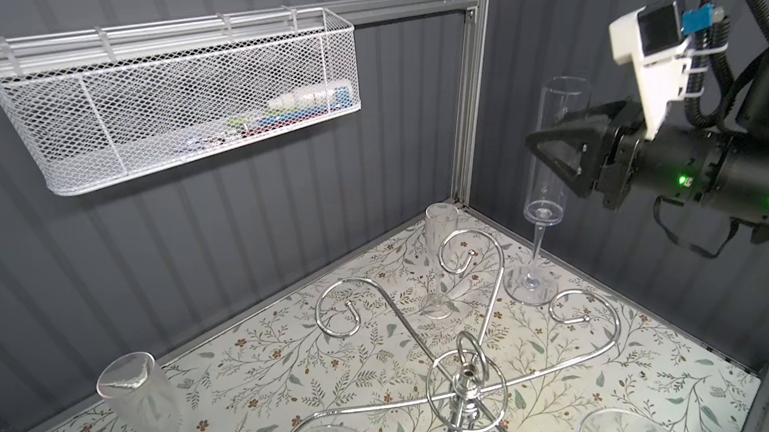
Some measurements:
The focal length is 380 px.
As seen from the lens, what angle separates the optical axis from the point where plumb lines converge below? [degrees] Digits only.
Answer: 56
